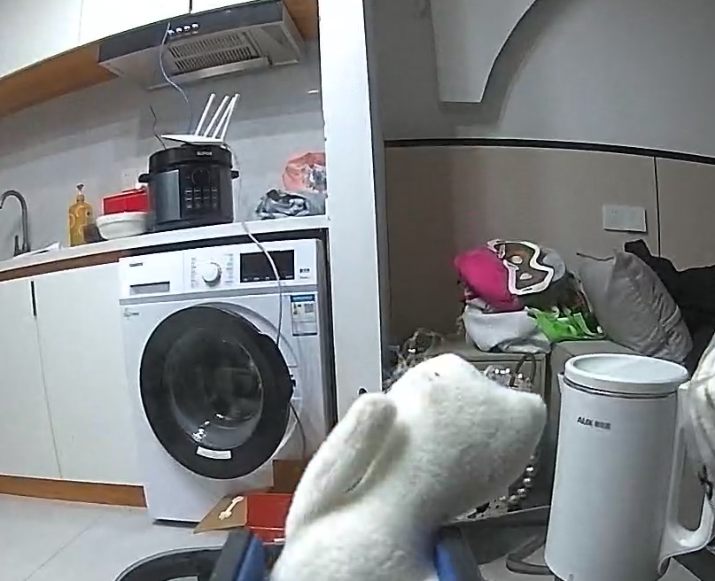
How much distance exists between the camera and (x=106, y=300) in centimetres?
159.9

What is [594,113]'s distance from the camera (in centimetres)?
190.7

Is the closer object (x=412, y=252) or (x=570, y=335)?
(x=570, y=335)

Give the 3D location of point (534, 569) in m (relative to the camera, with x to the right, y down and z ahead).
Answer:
(0.200, 0.299, 0.520)

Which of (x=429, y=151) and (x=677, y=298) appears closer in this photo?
(x=677, y=298)

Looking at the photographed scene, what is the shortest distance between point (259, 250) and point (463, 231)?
0.83 m

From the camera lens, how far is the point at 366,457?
112 millimetres

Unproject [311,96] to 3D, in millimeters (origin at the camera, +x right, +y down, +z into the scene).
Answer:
(-173, -763, 2035)

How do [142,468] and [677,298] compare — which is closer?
[677,298]

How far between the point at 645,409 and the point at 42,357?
1817 mm

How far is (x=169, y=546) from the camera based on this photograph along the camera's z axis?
4.569 ft

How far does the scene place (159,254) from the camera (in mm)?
1487

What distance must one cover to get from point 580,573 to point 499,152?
5.609ft

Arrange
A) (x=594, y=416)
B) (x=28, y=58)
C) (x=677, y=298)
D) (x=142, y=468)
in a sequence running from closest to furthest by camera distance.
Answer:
(x=594, y=416), (x=677, y=298), (x=142, y=468), (x=28, y=58)

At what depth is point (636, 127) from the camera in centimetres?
188.8

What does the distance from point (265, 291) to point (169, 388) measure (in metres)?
0.40

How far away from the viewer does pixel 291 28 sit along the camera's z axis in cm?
180.5

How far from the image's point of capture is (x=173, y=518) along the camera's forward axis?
150.0 centimetres

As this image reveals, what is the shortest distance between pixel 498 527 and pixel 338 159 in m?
1.08

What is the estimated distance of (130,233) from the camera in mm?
1626

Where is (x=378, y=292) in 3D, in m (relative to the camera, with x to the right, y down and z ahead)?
(0.057, 0.005, 1.462)

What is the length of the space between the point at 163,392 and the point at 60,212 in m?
1.21

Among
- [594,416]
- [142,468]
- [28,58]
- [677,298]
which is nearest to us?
[594,416]
